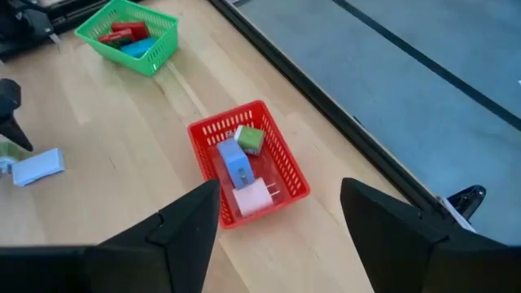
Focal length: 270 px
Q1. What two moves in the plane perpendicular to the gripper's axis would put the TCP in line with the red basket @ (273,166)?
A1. right: 1.0 centimeters and down: 11.0 centimeters

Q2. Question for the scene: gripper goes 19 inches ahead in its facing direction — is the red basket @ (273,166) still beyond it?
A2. no

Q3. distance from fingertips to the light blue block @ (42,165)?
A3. 43.2 centimeters

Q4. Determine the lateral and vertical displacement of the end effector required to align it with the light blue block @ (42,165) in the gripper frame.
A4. left: 33.2 centimeters and down: 10.8 centimeters

